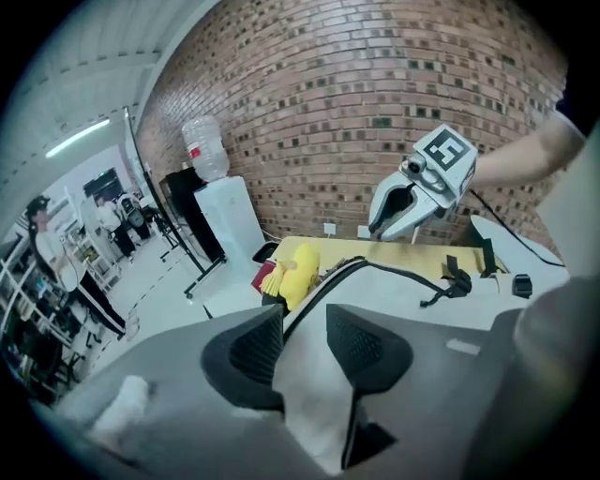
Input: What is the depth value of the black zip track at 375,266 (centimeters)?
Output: Approx. 22.2 cm.
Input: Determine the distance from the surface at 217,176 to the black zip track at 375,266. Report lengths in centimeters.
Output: Approx. 107.2 cm.
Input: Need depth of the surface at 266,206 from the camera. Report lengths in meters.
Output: Approx. 1.191 m.
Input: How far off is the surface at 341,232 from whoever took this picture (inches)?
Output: Approx. 40.7 in.
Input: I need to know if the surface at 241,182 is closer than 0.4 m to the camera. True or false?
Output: False.
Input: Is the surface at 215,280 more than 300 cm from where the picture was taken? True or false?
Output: False.
